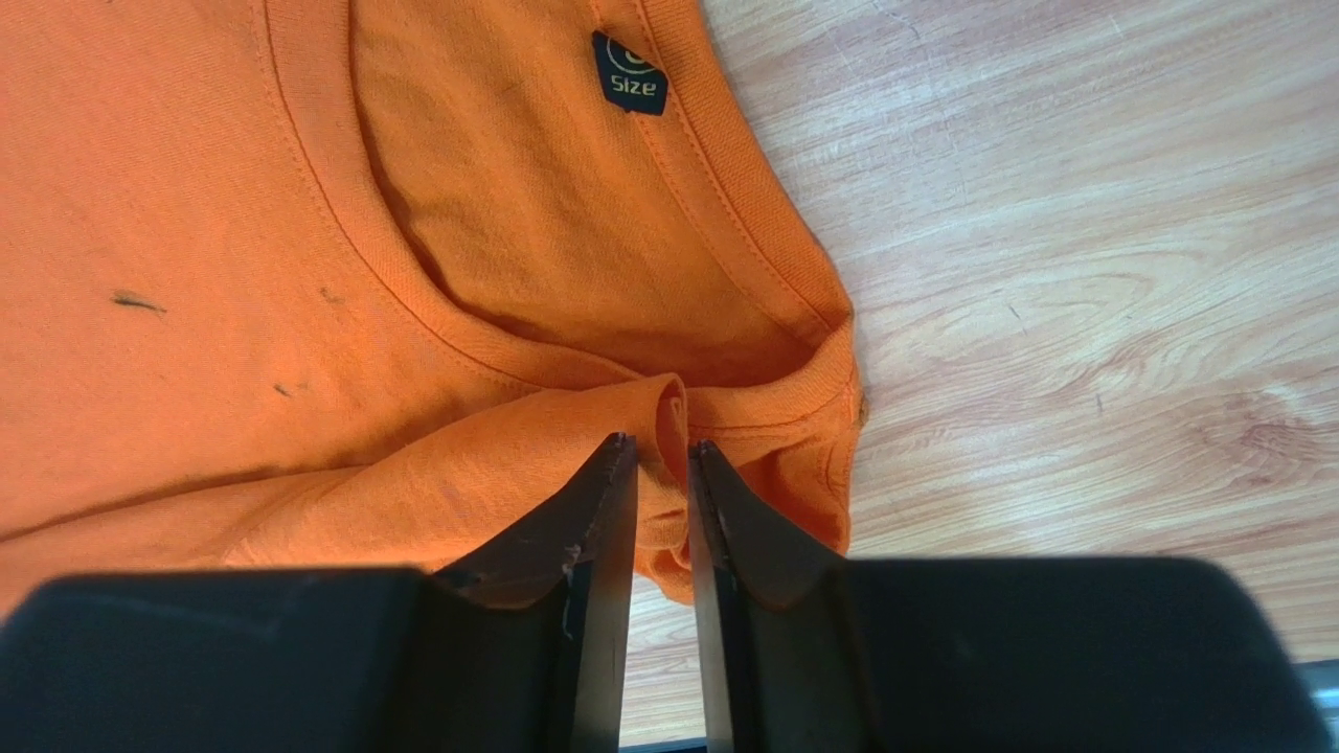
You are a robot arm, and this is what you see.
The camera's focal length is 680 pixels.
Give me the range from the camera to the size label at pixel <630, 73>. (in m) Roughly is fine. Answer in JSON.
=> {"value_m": 0.14}
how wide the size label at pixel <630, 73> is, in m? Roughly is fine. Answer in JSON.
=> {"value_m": 0.01}
